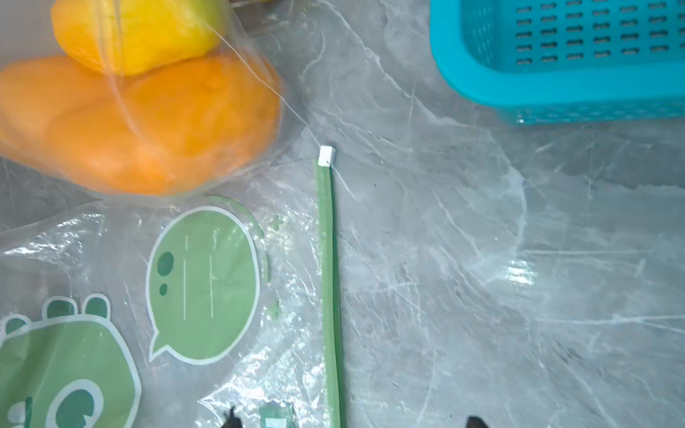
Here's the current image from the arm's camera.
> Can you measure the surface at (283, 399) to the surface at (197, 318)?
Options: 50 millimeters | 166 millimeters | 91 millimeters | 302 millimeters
91 millimeters
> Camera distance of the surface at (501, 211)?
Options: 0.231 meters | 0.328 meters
0.231 meters
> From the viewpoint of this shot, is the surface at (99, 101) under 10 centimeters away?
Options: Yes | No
No
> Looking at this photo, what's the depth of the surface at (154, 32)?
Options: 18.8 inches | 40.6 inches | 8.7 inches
8.7 inches
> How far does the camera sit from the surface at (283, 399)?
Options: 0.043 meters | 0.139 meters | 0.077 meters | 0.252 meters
0.252 meters
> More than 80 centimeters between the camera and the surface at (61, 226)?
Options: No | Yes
No
